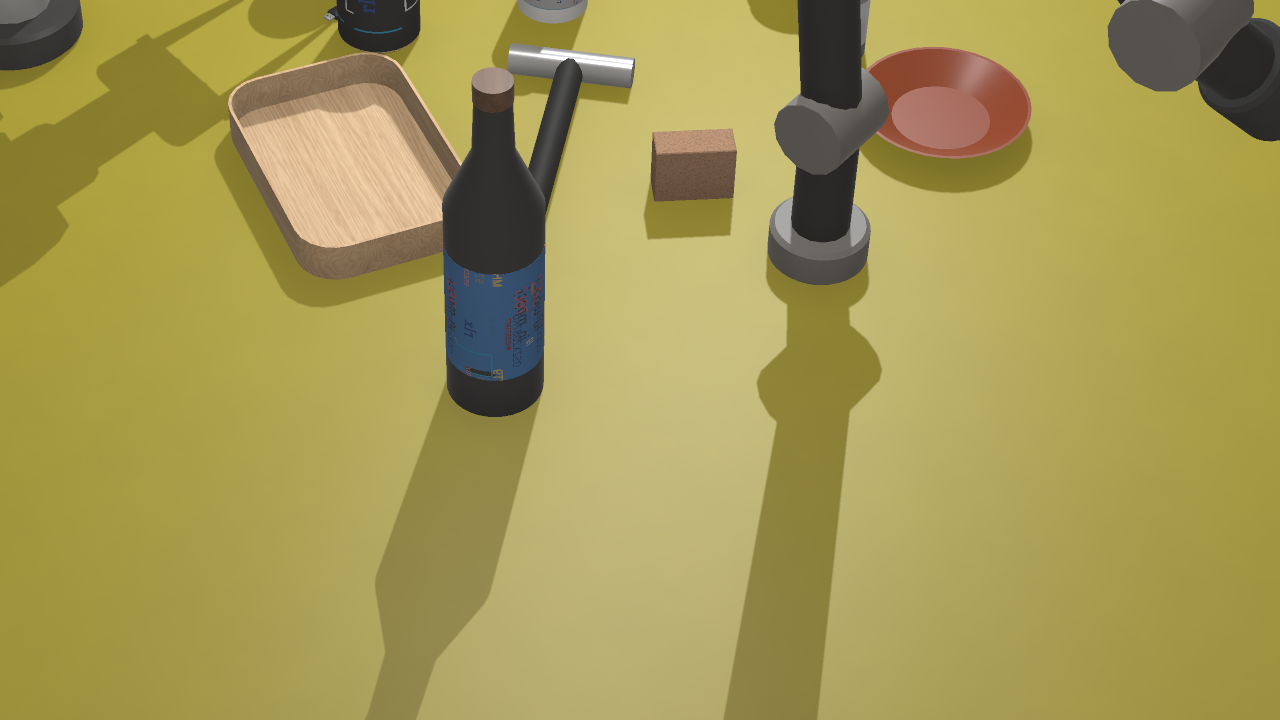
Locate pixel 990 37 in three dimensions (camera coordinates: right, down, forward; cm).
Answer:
(32.0, -29.4, 239.9)

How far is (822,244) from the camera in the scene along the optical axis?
2138 mm

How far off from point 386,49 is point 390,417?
0.450m

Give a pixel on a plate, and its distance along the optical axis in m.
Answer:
(950, 102), 2.323 m

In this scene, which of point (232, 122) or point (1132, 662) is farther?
point (232, 122)

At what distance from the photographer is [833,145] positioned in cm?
204.4

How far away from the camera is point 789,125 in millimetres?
2063

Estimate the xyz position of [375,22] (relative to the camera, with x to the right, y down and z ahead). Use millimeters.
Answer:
(-234, -298, 2322)

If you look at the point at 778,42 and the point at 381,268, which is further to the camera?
the point at 778,42

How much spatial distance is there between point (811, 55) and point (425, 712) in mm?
587

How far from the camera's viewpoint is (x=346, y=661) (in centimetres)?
185.9

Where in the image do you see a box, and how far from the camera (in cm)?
(693, 165), 219.7 cm

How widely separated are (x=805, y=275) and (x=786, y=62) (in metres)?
0.296

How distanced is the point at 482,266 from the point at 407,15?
0.480 meters

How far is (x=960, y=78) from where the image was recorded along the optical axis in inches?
92.11

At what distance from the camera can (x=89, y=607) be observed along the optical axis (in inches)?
74.26

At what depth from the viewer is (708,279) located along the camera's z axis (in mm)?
2155

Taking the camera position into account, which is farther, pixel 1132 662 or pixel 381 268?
pixel 381 268

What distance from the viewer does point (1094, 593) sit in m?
1.927
